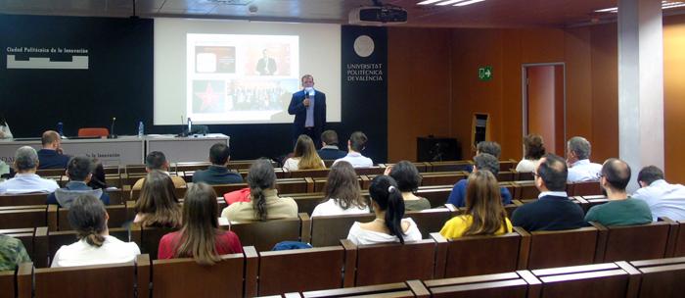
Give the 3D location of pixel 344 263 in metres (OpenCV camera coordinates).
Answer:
(0.01, 0.52, 2.93)

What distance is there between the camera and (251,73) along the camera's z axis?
37.4 ft

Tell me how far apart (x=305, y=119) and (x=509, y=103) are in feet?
13.7

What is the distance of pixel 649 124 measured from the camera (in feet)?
21.4

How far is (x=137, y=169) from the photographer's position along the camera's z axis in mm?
6824

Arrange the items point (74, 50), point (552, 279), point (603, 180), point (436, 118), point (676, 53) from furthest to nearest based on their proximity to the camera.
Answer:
point (436, 118), point (74, 50), point (676, 53), point (603, 180), point (552, 279)

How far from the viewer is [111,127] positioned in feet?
35.8

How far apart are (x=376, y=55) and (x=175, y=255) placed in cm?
1012

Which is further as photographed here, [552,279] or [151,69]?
[151,69]

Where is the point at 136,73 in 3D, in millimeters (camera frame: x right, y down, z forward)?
(-3485, -1283, 10953)

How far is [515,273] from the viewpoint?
98.7 inches

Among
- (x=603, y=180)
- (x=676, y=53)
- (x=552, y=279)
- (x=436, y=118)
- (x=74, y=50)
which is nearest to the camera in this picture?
(x=552, y=279)

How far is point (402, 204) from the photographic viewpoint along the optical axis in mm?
3117

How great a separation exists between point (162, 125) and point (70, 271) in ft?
29.4

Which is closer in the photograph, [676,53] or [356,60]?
[676,53]

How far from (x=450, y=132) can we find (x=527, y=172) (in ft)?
25.4

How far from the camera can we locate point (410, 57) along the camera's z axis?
43.7 ft

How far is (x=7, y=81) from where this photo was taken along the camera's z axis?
10312 mm

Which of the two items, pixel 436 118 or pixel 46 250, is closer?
pixel 46 250

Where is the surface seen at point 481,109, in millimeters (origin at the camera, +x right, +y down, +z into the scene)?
(2711, -770, 12586)

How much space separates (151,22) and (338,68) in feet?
11.2

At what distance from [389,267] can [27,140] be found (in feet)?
26.3

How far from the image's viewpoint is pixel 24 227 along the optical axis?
3953mm
